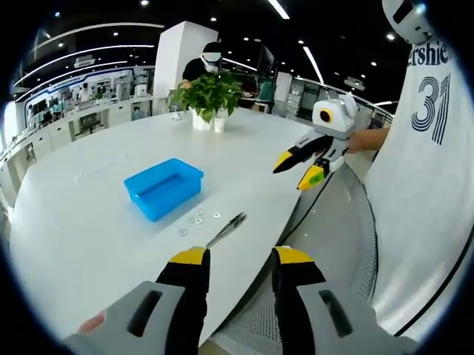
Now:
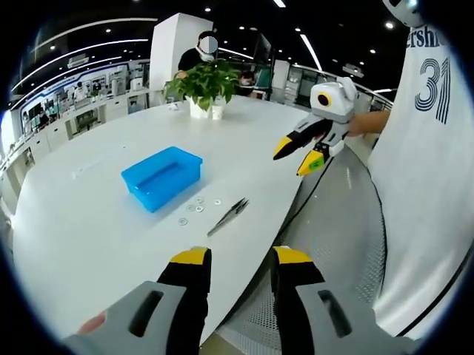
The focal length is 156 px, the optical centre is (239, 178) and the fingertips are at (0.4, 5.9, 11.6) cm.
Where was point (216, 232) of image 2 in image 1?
[215, 243]
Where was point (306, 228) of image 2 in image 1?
[304, 242]
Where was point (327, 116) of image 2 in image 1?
[328, 132]
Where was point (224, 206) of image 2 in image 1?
[223, 220]
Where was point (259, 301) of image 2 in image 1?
[256, 309]
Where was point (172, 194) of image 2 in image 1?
[173, 205]
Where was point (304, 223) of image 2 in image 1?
[302, 237]
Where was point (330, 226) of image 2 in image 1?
[327, 240]
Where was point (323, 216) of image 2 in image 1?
[321, 230]
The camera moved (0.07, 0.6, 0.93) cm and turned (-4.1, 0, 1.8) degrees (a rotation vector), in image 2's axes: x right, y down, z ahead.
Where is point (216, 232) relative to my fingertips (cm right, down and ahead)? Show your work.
In image 1: (215, 243)
Lens distortion: small
Without the rotation = (215, 243) rotated by (4.1, 0, -1.8) degrees = (217, 231)
Parallax in x = 217 - 216 = 1 px, too small to triangulate
Estimated depth ~ 26.5 cm
Right of the camera ~ -4.0 cm
Down from the camera ~ 9.5 cm
From the fingertips = (right, down, depth) - fingertips = (-4.0, 9.5, 26.5) - (0.4, 5.9, 11.6) = (-4.4, 3.6, 14.9) cm
Between the fingers? no
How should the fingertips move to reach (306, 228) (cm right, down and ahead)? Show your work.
In image 1: (304, 242)
Lens distortion: too large to triangulate
Estimated depth ~ 27.1 cm
Right of the camera ~ 13.1 cm
Down from the camera ~ 9.8 cm
From the fingertips = (right, down, depth) - fingertips = (13.1, 9.8, 27.1) - (0.4, 5.9, 11.6) = (12.7, 3.9, 15.5) cm
Between the fingers? no
